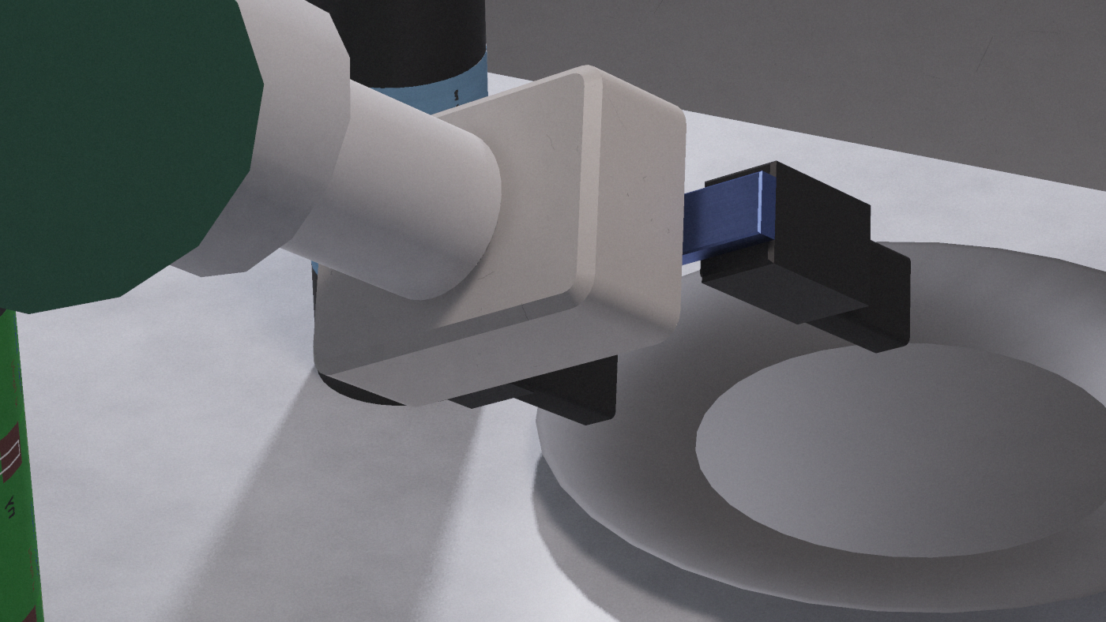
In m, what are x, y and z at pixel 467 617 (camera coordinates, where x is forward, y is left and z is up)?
(1.216, 0.026, -0.092)

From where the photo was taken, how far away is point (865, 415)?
1.312 meters

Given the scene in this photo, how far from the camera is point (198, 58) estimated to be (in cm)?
81.6

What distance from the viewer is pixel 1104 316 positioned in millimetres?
1350

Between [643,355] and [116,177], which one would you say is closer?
[116,177]

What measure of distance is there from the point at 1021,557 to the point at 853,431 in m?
0.097

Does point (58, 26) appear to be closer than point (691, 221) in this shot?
Yes

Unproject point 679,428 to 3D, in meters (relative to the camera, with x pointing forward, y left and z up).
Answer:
(1.303, -0.041, -0.038)

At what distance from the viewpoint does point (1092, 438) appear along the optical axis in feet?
4.251

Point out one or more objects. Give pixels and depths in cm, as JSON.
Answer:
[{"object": "plate", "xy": [868, 443], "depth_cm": 129.6}]

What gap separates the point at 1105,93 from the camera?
324.4 cm

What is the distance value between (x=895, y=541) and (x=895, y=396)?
0.299ft

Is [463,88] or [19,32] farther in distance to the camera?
[463,88]

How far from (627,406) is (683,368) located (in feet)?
0.112

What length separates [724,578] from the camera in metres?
1.202

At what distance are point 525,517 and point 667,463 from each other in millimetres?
49

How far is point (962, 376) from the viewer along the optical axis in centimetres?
133.3

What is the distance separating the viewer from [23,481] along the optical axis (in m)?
1.100
